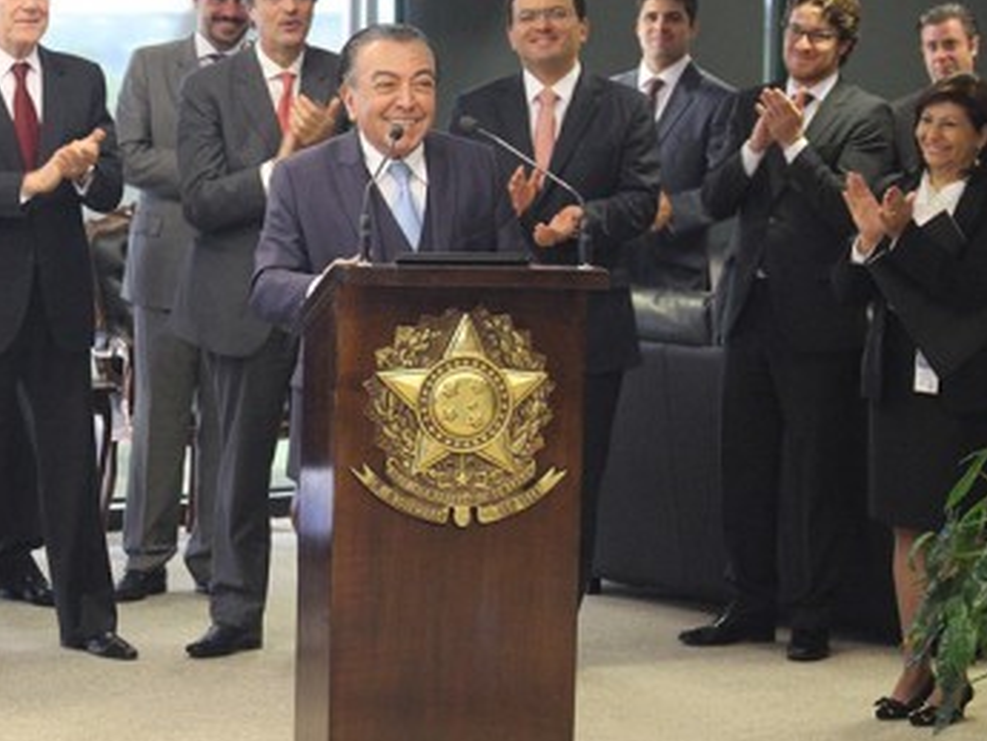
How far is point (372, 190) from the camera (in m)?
5.031
